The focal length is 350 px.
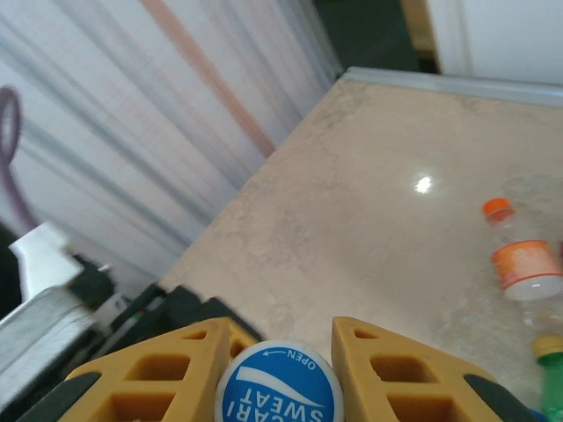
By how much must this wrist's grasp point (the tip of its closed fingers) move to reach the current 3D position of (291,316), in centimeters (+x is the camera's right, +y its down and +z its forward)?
(1.8, 12.7, 42.6)

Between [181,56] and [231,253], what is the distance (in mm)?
387

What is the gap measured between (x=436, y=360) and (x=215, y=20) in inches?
28.82

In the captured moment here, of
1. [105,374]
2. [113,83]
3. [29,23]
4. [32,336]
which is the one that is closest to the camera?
[105,374]

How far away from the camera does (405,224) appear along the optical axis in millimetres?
509

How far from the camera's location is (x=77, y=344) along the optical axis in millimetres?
129

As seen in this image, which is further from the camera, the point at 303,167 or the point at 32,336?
the point at 303,167

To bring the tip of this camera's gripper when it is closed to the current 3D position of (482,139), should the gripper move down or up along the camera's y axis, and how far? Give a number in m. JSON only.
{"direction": "up", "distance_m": 0.140}

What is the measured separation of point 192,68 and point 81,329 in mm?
642

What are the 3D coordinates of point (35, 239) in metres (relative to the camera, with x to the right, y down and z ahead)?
(-0.101, 0.013, 0.143)

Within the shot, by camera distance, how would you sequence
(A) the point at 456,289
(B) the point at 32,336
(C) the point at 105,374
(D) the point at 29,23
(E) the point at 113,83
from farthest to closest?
(E) the point at 113,83 → (D) the point at 29,23 → (A) the point at 456,289 → (B) the point at 32,336 → (C) the point at 105,374

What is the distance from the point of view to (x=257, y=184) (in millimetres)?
747

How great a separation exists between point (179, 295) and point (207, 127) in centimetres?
59.4

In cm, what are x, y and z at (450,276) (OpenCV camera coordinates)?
(21.6, 8.5, 43.5)

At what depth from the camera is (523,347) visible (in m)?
0.36

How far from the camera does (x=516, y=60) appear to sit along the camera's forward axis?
0.60 m

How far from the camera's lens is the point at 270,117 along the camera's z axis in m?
0.82

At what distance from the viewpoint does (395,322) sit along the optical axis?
438 millimetres

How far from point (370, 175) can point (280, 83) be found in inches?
13.66

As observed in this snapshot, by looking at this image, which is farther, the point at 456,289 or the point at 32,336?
the point at 456,289

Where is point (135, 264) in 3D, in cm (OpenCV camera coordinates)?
(-31.7, 12.1, 75.8)

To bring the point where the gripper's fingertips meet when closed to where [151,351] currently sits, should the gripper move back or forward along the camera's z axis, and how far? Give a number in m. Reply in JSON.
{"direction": "back", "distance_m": 0.021}

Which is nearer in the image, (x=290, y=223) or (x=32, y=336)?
(x=32, y=336)

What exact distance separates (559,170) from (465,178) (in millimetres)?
107

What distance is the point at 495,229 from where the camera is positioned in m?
0.42

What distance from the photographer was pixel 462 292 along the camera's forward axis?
417mm

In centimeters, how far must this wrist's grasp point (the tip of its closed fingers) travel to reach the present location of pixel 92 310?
8.3
